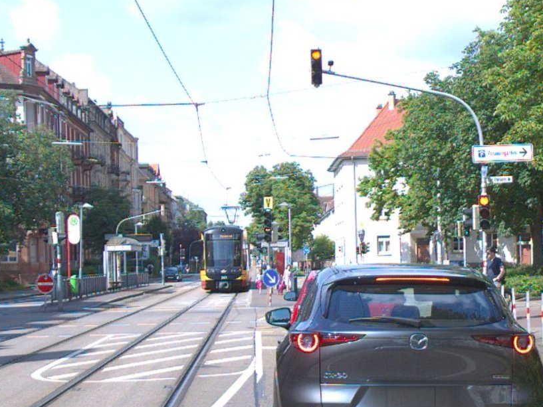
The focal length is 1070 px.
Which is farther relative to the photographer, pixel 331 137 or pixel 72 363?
pixel 331 137

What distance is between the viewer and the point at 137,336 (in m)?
23.6

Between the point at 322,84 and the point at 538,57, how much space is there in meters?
11.6

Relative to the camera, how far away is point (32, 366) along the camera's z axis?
17.0m

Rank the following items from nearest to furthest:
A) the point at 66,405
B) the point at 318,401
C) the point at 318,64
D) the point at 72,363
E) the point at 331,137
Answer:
1. the point at 318,401
2. the point at 66,405
3. the point at 72,363
4. the point at 318,64
5. the point at 331,137

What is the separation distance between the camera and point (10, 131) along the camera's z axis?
74013 millimetres

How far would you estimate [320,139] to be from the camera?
61.2 meters

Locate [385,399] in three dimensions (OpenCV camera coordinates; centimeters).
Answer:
(66, 108, 614)

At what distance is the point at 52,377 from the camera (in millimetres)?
15240

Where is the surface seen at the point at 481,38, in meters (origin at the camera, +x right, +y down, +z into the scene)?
(10.59, -7.96, 53.97)

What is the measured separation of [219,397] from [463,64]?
3423cm

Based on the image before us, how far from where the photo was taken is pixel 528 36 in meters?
37.6

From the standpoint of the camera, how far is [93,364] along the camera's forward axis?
17006 mm

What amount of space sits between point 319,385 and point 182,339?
1592 cm

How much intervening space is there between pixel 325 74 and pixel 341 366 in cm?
2037

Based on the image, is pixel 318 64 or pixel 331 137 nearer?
pixel 318 64

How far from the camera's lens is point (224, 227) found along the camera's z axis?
57906mm

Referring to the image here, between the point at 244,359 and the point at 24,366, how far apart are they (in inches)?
136

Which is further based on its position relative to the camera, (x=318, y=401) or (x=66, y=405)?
(x=66, y=405)

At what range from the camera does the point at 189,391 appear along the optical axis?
514 inches

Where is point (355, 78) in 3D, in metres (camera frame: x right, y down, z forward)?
(2.08, -2.93, 26.53)

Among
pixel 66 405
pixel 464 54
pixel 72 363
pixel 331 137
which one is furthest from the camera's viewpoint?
pixel 331 137

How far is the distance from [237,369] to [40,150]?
187ft
